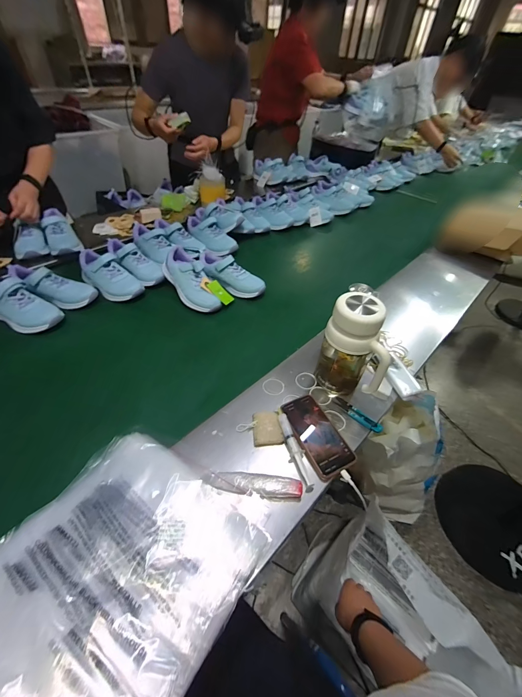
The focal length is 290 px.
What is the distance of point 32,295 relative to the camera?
740mm

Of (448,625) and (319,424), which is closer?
(319,424)

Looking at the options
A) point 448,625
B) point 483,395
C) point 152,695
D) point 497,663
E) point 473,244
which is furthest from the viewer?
point 483,395

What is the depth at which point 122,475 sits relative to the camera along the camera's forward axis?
0.475m

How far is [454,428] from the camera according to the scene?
1356mm

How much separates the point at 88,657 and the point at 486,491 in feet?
4.091

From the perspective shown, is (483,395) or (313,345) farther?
(483,395)

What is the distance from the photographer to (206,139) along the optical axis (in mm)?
1174

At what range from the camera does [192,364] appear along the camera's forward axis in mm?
697

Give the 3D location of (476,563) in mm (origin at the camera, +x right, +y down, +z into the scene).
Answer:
(728, 725, 971)

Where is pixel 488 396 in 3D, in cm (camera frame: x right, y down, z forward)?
(113.1, 23.8, 143.3)

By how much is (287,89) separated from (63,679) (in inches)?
81.11

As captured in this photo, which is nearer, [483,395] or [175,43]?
[175,43]

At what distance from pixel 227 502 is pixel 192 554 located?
0.080 meters

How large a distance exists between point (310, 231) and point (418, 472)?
99.3 cm

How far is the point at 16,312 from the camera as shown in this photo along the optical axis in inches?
28.05

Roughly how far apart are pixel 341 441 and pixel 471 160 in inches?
102.07

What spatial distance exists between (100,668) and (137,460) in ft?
0.792

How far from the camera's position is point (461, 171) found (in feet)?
6.600

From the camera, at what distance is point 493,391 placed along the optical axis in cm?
146.3

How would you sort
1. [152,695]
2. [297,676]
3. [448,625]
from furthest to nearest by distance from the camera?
[448,625], [297,676], [152,695]

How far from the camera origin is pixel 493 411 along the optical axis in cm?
136.5

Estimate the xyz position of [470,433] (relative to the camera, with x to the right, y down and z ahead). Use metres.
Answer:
(0.979, 0.396, 1.347)
